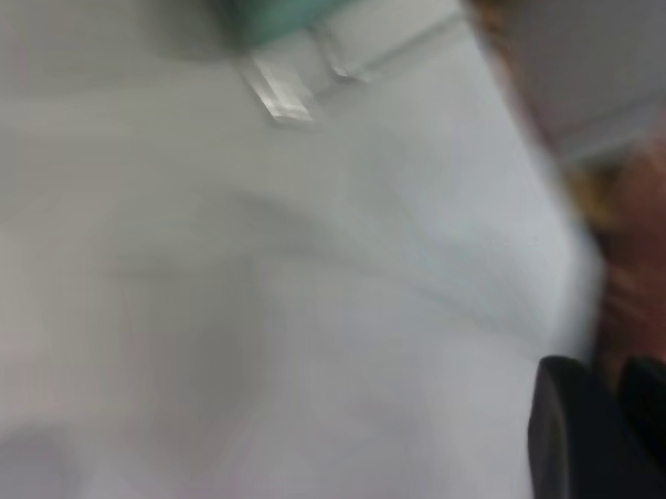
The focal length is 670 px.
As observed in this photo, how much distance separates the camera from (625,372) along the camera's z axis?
117mm

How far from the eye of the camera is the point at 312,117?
1.216 feet

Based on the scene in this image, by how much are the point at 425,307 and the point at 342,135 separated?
4.67 inches

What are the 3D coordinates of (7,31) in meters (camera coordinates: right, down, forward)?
(-0.112, -0.075, 0.236)

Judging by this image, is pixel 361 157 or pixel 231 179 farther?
pixel 361 157

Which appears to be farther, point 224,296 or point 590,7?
point 590,7

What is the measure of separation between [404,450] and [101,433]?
187 mm

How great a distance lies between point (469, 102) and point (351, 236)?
234 mm

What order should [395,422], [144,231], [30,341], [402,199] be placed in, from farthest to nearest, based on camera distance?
[402,199], [395,422], [144,231], [30,341]

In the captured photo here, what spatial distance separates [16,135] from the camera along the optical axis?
0.754 ft

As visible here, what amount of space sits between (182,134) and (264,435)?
0.133 metres

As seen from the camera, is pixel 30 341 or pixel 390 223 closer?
pixel 30 341

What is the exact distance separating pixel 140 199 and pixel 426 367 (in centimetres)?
21.3

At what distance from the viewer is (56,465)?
0.700 ft

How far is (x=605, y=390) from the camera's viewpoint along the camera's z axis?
0.358ft

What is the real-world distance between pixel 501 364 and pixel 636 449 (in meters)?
0.407

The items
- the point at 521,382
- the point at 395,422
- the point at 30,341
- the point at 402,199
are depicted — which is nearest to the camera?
the point at 30,341

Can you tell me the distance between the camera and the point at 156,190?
10.68 inches

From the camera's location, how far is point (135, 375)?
0.798ft

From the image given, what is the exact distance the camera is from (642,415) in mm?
106

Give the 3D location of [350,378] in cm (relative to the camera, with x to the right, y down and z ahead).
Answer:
(0.9, 6.5, 34.3)

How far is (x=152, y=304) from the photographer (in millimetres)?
256

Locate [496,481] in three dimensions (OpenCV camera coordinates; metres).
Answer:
(0.106, 0.151, 0.442)
